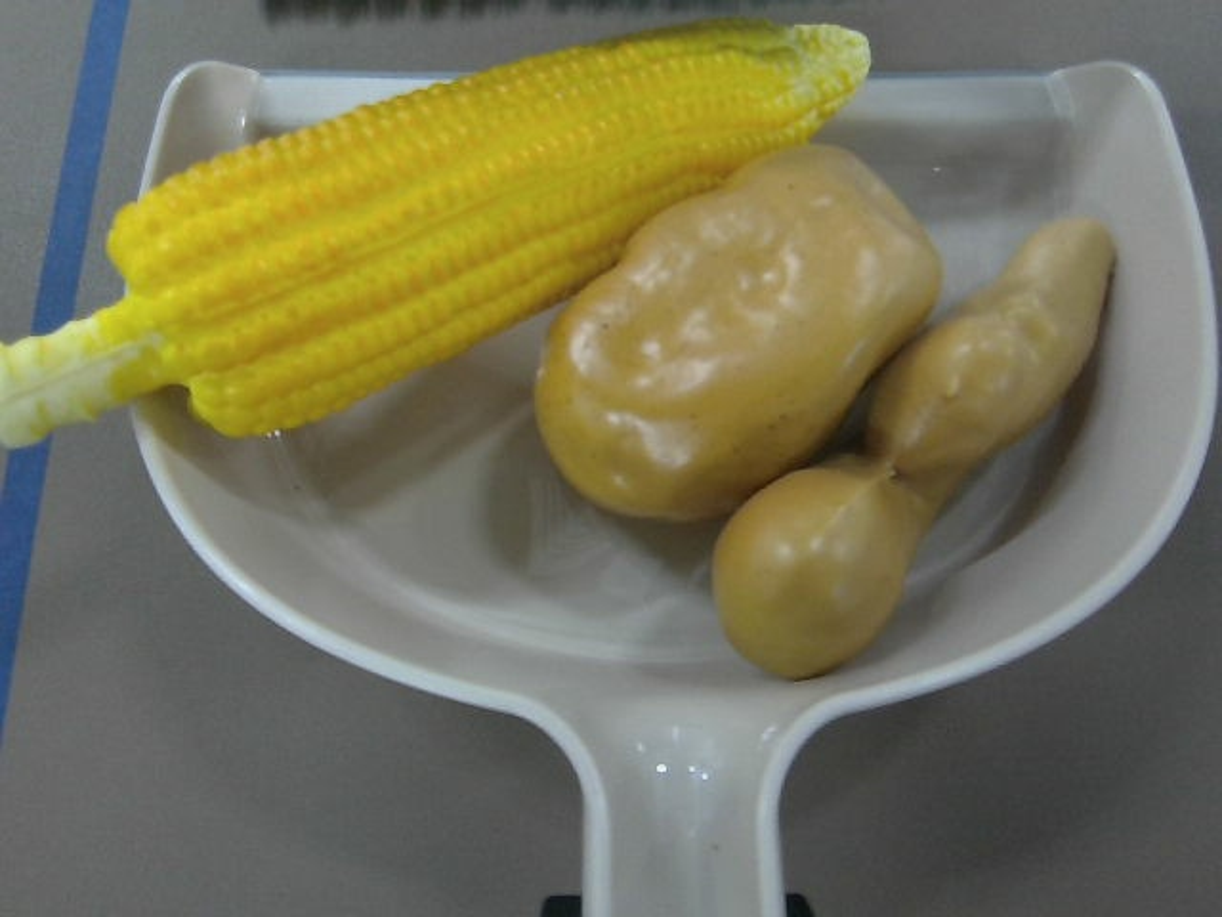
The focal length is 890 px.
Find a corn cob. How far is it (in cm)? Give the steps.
Position in the image: (333, 256)
Edges: (385, 102), (469, 346)
Span in pixels = √((469 − 385)² + (346 − 102)²) = 258 px
True span ≈ 5.1 cm
Depth = focal length × true span ÷ span in pixels = 890 × 5.1 ÷ 258 = 17.6 cm
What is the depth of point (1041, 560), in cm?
17.9
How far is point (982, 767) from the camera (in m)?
0.202
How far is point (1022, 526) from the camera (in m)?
0.197
